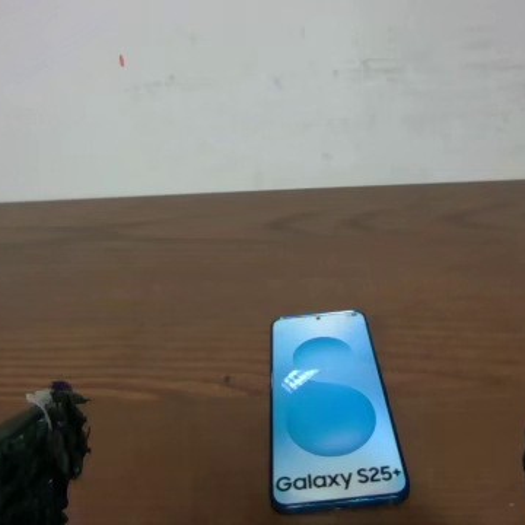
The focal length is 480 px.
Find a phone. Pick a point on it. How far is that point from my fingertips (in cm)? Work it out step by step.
Where the fingertips would meet: at (304, 430), depth ≈ 9.5 cm
Phone: at (336, 461), depth ≈ 26.4 cm
Ahead = object depth - fingertip depth = 26.4 - 9.5 = 16.9 cm
Right of the fingertips ≈ 1.6 cm
Down from the fingertips ≈ 7.7 cm
Distance = √(ahead² + right² + down²) = √(16.9² + 1.6² + 7.7²) = 18.6 cm
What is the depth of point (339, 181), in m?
0.607
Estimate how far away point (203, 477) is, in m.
0.269
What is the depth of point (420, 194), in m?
0.582
